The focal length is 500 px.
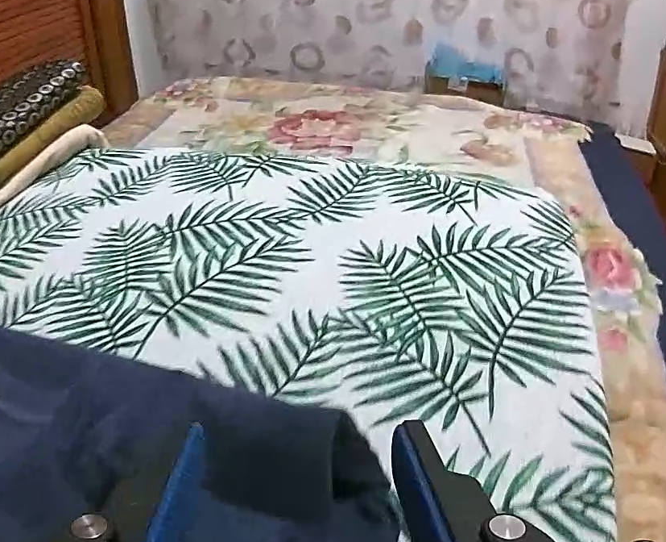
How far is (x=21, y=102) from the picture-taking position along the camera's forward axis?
18.15 inches

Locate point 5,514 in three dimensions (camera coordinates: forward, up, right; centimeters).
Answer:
(15.2, -9.7, -13.1)

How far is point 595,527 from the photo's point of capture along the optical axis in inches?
6.60

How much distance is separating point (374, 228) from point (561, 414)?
0.604ft

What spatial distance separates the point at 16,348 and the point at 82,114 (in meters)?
0.39

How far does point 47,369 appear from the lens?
21.7cm

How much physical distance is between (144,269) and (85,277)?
0.04 metres

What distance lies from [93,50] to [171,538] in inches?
62.17

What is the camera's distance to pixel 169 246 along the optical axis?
0.35 meters

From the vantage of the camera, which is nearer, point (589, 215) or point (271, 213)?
point (271, 213)

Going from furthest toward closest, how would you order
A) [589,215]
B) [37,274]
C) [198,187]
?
[589,215], [198,187], [37,274]

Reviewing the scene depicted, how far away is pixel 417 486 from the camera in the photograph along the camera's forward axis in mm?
89

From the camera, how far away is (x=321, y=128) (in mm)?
1215

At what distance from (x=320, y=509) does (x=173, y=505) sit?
0.10 meters

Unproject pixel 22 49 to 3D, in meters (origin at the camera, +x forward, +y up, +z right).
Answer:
(1.023, 0.592, -0.787)

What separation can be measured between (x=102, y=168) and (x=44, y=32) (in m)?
0.98

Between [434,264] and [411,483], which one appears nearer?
[411,483]

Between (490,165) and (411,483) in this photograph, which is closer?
(411,483)

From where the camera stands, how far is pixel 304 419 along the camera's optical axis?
0.19m

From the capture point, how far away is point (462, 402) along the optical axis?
9.00 inches

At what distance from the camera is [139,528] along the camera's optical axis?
6.8cm

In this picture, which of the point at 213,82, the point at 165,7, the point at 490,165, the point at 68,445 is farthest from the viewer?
the point at 165,7

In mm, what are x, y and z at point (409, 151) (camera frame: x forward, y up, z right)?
(1100, 270, 174)
